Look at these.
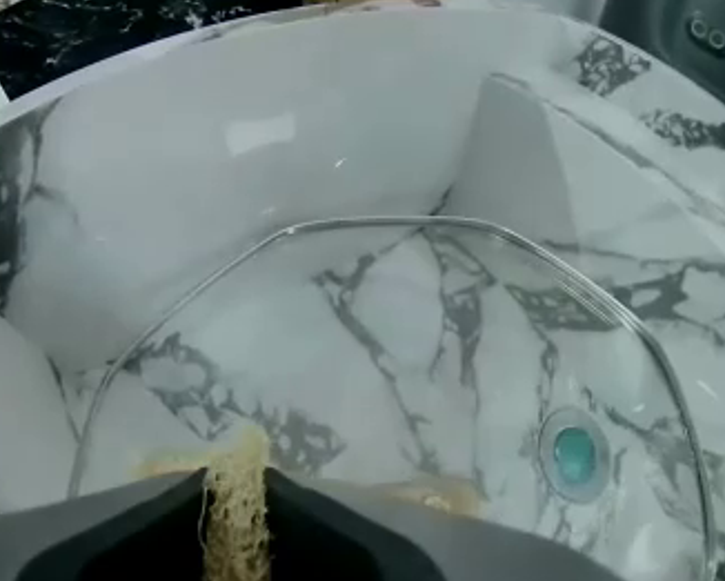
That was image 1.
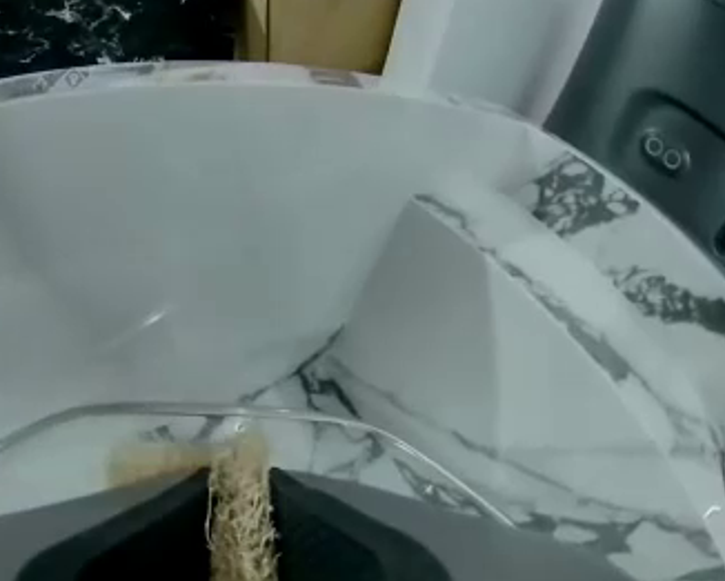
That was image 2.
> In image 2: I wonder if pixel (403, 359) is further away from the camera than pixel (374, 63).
no
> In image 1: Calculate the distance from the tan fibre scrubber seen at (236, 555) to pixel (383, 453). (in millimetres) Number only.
110
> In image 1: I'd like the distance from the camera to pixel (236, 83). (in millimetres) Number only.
117
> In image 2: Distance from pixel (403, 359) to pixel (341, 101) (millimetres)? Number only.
126
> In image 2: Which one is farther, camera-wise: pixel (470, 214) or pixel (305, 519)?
pixel (470, 214)
